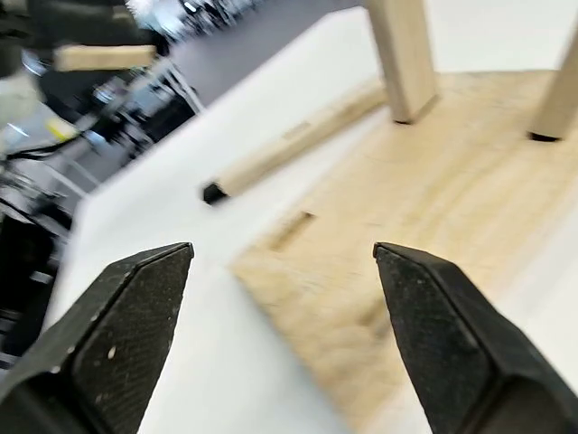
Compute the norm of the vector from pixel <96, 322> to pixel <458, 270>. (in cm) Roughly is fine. 8 centimetres
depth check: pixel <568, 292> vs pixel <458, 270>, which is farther pixel <568, 292>
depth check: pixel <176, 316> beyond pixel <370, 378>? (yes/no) no
